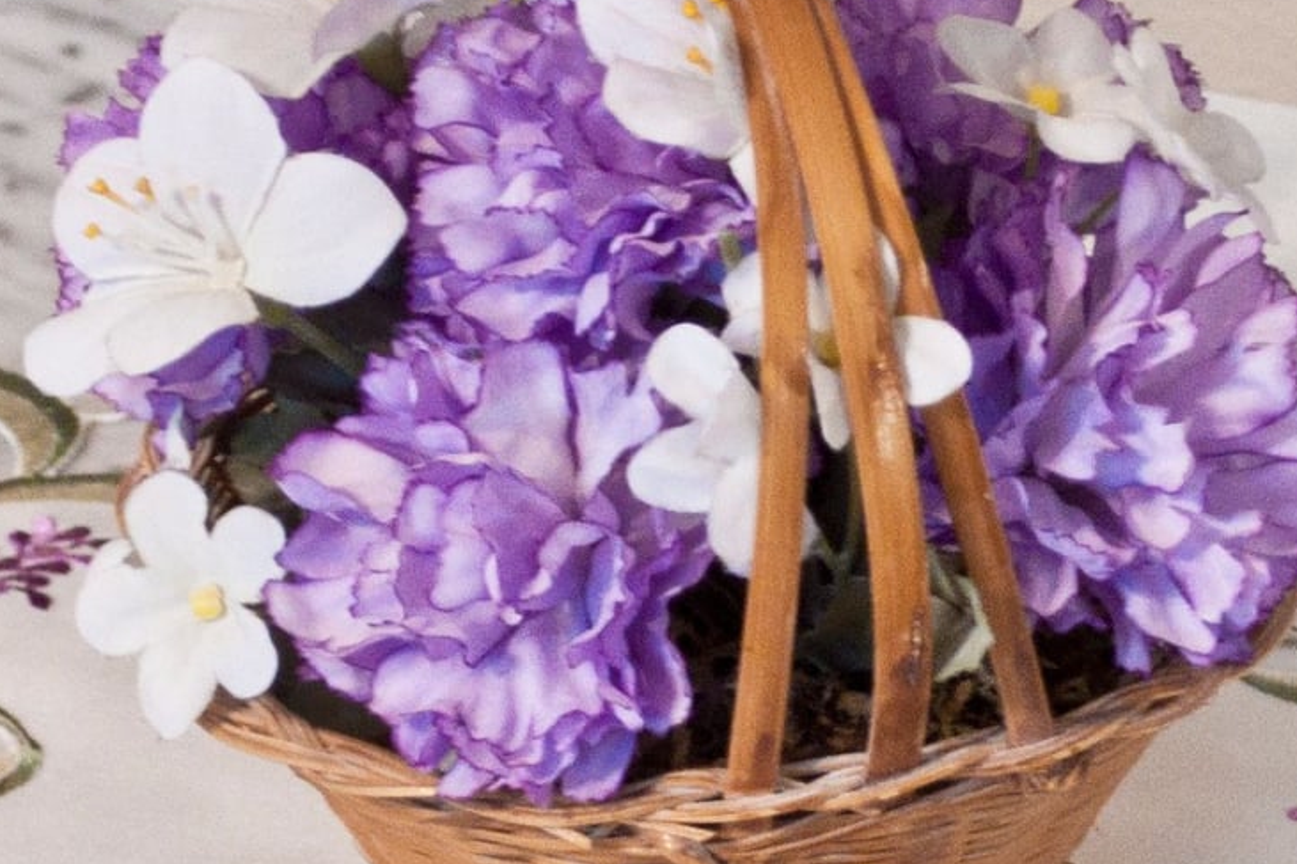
[request] Tell me the distance from the viewpoint to the purple carnation near (1148, 408). Roughly is fine. Write numbers in words.
[reply] seventy-five centimetres
[request] What depth would a depth sensor at the camera report for the basket handle near (852, 245)? Roughly is fine. Write numbers in words.
[reply] seventy-one centimetres
[request] So how far away from us is the basket rim near (712, 779) in this picture? Roughly is fine. Write numbers in words.
[reply] seventy-five centimetres
[request] How far away from the viewer does the artificial flower arrangement near (678, 446) sit? Roughly is fine. Write numbers in words.
[reply] seventy-three centimetres
[request] i need the depth for the wicker basket near (763, 854)
Roughly is fine. Write numbers in words.
[reply] seventy-six centimetres
[request] how far between point (1157, 187) and the basket handle near (852, 245)
Roughly is fine. Write numbers in words.
[reply] seven centimetres
[request] how far between the purple carnation near (1148, 408) and the artificial flower arrangement near (678, 446)
Roughly is fine. Write numbers in words.
[reply] seven centimetres
[request] How much distance separates the camera from point (992, 650)? Roughly is fine. Write numbers in words.
[reply] seventy-five centimetres
